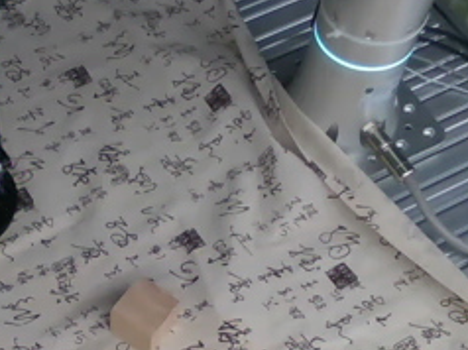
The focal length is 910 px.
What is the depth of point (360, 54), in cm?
105.9
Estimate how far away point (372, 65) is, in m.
1.073
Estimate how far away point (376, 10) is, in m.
0.998
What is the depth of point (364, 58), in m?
1.062
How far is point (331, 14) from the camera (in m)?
1.048
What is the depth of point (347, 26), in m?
1.037
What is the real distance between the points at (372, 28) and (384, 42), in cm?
2.7
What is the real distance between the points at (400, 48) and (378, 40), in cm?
3.7
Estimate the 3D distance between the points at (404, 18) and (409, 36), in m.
0.042
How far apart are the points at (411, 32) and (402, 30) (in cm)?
2.1
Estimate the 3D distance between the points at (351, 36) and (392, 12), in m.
0.059
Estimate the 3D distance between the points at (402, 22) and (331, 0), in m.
0.084
